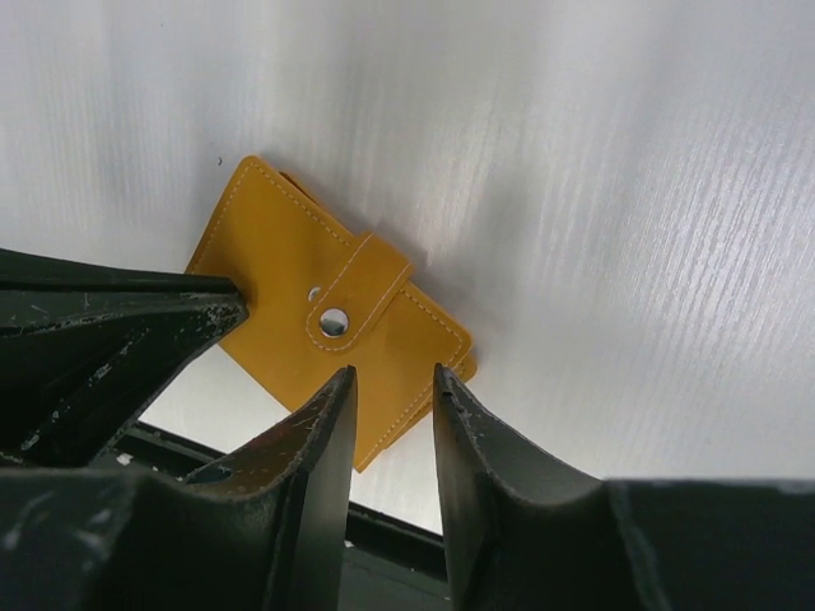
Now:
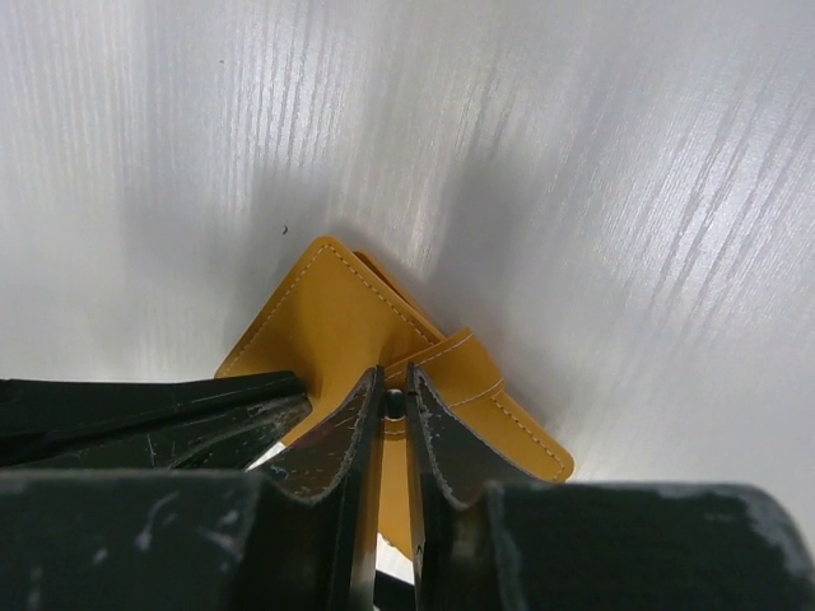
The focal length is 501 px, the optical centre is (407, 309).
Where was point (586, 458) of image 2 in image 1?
[485, 343]
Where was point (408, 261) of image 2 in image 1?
[316, 174]
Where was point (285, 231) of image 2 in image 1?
[220, 162]
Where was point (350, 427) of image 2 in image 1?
on the gripper
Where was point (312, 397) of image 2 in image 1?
[249, 305]
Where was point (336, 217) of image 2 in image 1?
[257, 143]
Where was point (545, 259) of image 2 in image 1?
[422, 154]
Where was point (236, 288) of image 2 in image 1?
[185, 221]
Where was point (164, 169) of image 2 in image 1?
[125, 123]
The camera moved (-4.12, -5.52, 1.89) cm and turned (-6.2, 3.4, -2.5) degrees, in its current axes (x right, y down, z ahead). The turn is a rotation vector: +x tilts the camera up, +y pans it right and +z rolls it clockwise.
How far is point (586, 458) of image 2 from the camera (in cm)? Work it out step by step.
Match in image 1: (485, 343)
Lens distortion: small
Corrected for the turn = (485, 343) rotated by (6.2, -3.4, 2.5) degrees = (454, 291)
Parallax in y = 291 - 458 = -167 px
Pixels from centre = 291 - 309 = -18 px
Depth = (focal length · move down - pixels from centre · move ahead) / parallax = (501 · (-5.52) - (-18) · 1.89) / (-167) = (-2765.52 - (-34.02)) / (-167) = -2731.5 / (-167) = 16.4 cm
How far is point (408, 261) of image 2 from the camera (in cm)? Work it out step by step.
Match in image 1: (316, 174)
Lens distortion: small
Corrected for the turn = (316, 174) rotated by (6.2, -3.4, 2.5) degrees = (288, 107)
Parallax in y = 107 - 261 = -154 px
Pixels from centre = 107 - 309 = -202 px
Depth = (focal length · move down - pixels from centre · move ahead) / parallax = (501 · (-5.52) - (-202) · 1.89) / (-154) = (-2765.52 - (-381.78)) / (-154) = -2383.74 / (-154) = 15.5 cm
